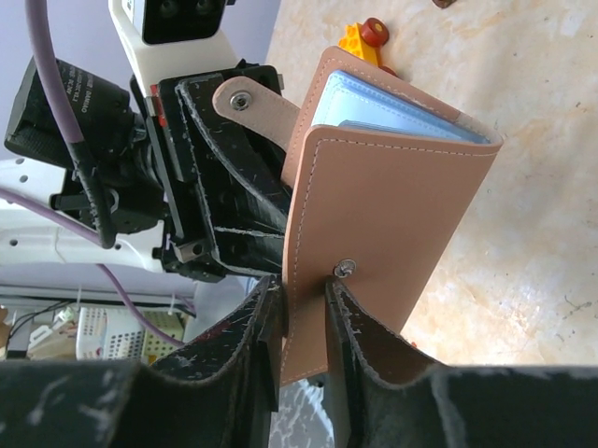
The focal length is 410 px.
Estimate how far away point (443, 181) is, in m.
0.136
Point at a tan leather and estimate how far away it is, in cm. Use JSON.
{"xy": [267, 117], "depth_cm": 19.7}
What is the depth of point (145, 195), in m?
0.307
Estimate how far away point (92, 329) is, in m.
1.063
